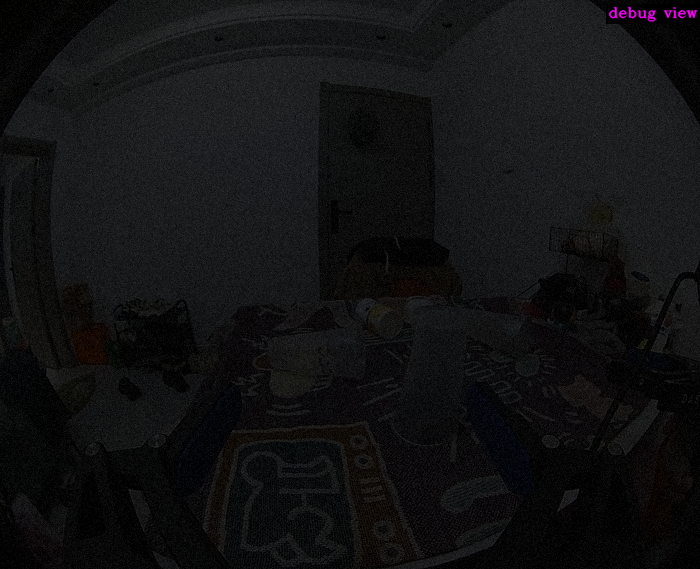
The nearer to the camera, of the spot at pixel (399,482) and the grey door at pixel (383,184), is the spot at pixel (399,482).
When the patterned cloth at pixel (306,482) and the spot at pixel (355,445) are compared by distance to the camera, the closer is the patterned cloth at pixel (306,482).
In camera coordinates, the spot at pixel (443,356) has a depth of 25.0 centimeters.
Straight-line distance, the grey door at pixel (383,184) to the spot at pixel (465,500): 193.2 centimeters.
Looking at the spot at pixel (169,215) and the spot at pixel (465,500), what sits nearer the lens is the spot at pixel (465,500).
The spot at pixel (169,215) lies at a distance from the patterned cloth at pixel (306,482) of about 196.5 centimeters.
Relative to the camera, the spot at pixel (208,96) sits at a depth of 130.0 centimeters.
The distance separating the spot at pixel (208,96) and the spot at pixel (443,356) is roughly 218.7 centimeters.
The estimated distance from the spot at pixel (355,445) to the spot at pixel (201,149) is 199.2 centimeters.
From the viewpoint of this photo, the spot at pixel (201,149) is 143.0 centimeters away.
